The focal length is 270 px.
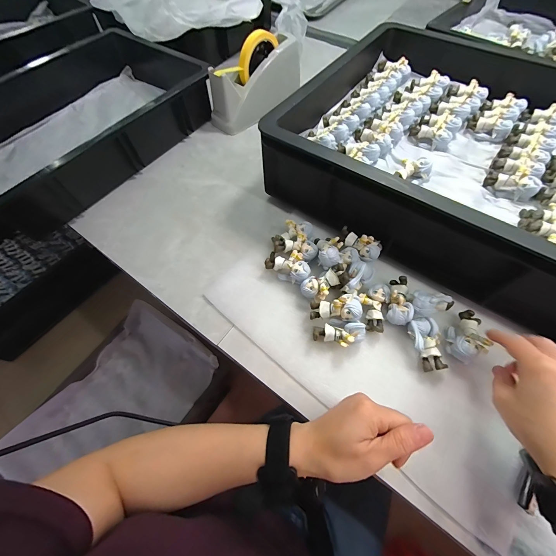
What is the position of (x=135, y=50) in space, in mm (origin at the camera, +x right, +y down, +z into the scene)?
(-329, -526, 619)

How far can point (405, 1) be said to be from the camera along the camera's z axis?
0.803 meters

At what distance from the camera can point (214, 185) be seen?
486 mm

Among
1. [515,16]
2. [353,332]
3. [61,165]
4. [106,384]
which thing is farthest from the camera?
[106,384]

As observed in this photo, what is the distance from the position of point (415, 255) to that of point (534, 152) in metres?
0.244

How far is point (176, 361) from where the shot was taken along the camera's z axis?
87.0cm

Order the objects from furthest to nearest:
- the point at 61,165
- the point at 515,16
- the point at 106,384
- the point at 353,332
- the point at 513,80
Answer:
the point at 106,384 → the point at 515,16 → the point at 513,80 → the point at 61,165 → the point at 353,332

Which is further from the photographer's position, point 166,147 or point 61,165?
point 166,147

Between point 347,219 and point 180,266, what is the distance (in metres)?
0.254

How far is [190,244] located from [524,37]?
0.834m

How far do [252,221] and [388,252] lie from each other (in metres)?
0.216

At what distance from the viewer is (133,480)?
23.6 cm

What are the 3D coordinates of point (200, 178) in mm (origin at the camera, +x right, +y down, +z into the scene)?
(-144, -184, 496)

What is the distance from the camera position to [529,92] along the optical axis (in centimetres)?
44.9

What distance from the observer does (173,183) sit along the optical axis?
0.485 meters

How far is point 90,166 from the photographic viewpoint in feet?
1.373

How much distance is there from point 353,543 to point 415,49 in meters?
0.846

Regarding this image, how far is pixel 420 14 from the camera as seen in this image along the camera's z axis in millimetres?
778

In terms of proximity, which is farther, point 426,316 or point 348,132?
point 348,132

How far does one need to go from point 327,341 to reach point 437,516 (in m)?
0.197

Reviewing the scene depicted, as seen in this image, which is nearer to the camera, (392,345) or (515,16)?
(392,345)

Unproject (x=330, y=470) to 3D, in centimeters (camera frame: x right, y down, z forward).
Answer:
(4.4, 16.1, 22.5)

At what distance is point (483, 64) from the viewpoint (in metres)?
0.470
